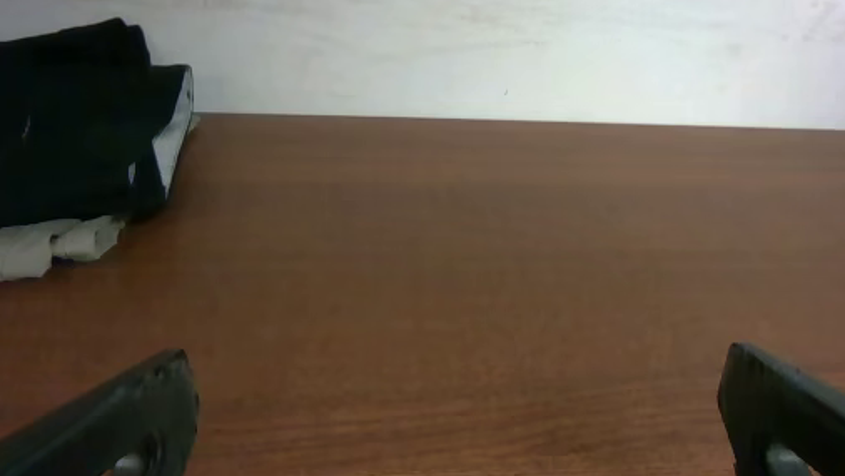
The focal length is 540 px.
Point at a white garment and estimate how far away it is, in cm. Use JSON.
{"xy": [10, 254], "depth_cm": 34.2}
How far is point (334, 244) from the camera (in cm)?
41.6
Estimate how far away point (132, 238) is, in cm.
40.4
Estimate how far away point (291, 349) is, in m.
0.32
